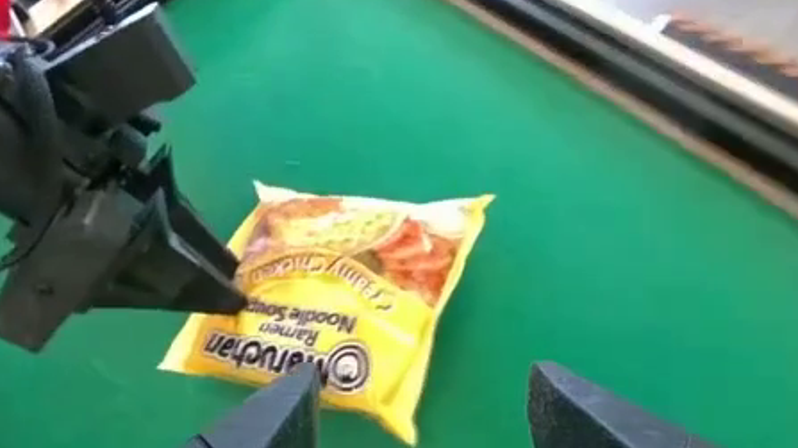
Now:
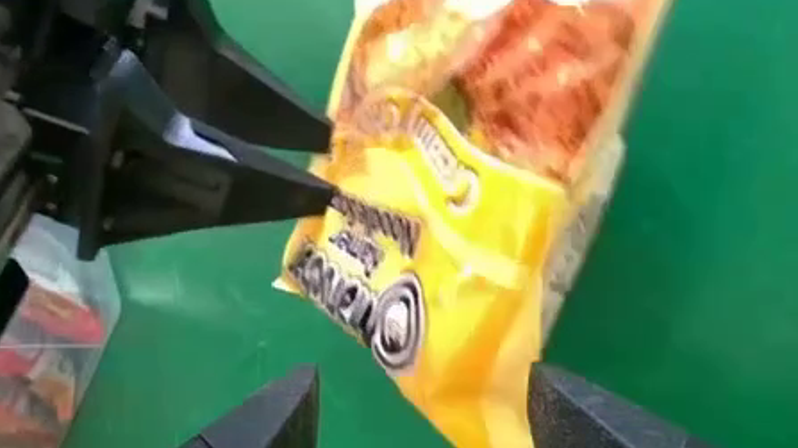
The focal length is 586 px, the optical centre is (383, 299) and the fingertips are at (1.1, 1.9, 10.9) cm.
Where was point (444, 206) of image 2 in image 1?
[375, 310]
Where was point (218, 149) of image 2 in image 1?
[192, 257]
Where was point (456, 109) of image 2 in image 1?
[371, 265]
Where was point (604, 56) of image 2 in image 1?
[446, 259]
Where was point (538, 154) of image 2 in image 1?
[424, 294]
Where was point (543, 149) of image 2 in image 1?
[426, 292]
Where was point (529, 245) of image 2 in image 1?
[420, 334]
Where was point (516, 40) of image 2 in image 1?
[411, 242]
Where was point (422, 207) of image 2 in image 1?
[356, 309]
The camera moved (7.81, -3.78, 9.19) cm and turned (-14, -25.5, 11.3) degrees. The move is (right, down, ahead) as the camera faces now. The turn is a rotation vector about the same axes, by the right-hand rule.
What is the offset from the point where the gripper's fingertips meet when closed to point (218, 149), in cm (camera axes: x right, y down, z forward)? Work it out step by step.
Same point in image 1: (192, 257)
Lens distortion: small
Corrected for the turn = (192, 257) rotated by (14, 25.5, -11.3) degrees = (438, 125)
Disparity in x = 438 - 218 = 220 px
Pixels from centre = 438 - 383 = 55 px
Depth = (focal length * move right - pixels from centre * move ahead) / disparity = (586 * 7.81 - 55 * 9.19) / 220 = (4576.66 - 505.45) / 220 = 4071.21 / 220 = 18.5 cm
Right of the camera = (x - centre x) * depth / focal length = (218 - 383) * 18.5 / 586 = -5.2 cm
Down from the camera = (y - centre y) * depth / focal length = (149 - 299) * 18.5 / 586 = -4.7 cm
Offset = (right, down, depth) - fingertips = (-5.2, -4.7, 18.5) - (1.1, 1.9, 10.9) = (-6.3, -6.6, 7.6) cm
If I closed now, would that point be between the fingertips? no
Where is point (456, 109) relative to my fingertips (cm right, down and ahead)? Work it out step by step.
Same point in image 1: (371, 265)
Lens distortion: small
Corrected for the turn = (371, 265) rotated by (14, 25.5, -11.3) degrees = (630, 79)
Disparity in x = 630 - 456 = 174 px
Pixels from centre = 630 - 383 = 247 px
Depth = (focal length * move right - pixels from centre * move ahead) / disparity = (586 * 7.81 - 247 * 9.19) / 174 = (4576.66 - 2269.93) / 174 = 2306.73 / 174 = 13.3 cm
Right of the camera = (x - centre x) * depth / focal length = (456 - 383) * 13.3 / 586 = 1.7 cm
Down from the camera = (y - centre y) * depth / focal length = (109 - 299) * 13.3 / 586 = -4.3 cm
Offset = (right, down, depth) - fingertips = (1.7, -4.3, 13.3) - (1.1, 1.9, 10.9) = (0.6, -6.2, 2.4) cm
If I closed now, would that point be between the fingertips? no
